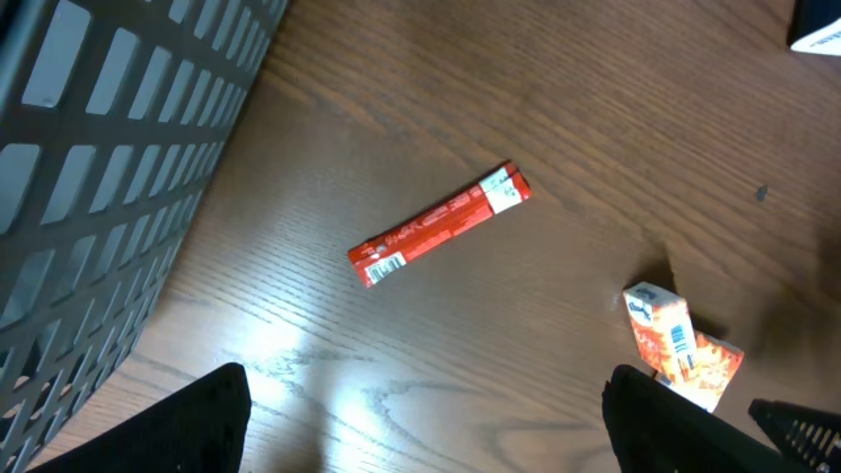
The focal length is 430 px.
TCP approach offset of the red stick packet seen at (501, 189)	0.26m
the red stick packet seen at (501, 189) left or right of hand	right
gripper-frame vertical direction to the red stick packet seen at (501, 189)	down
